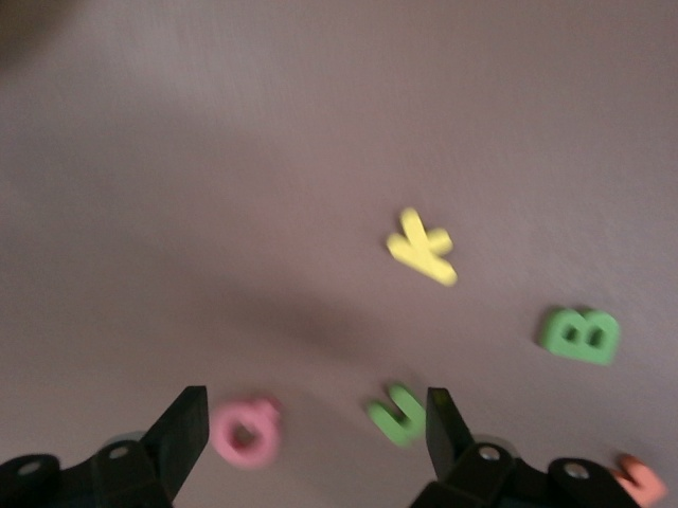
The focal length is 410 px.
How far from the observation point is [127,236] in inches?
7.95

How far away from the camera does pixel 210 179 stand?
0.646 ft

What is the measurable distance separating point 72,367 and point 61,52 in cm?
15.6

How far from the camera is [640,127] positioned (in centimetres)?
18.8

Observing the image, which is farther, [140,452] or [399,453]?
[399,453]

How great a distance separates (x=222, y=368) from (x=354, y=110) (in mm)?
143

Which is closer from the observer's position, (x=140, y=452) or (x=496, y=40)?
(x=140, y=452)

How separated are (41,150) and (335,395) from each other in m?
0.188

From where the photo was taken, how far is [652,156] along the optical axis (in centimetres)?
18.9

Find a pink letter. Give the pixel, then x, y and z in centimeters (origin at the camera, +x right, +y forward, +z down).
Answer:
(245, 431), at (-5.1, 21.3, 9.0)

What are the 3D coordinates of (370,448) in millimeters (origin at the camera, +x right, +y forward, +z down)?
(15, 213, 99)

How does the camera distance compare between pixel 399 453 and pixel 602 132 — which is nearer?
pixel 602 132

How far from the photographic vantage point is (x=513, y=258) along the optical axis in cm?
19.8

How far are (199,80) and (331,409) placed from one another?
173 mm

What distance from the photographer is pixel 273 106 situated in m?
0.192

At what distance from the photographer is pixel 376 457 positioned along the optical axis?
0.702ft

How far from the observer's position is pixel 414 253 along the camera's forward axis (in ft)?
0.625

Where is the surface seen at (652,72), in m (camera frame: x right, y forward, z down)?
(0.140, 0.185, -0.084)
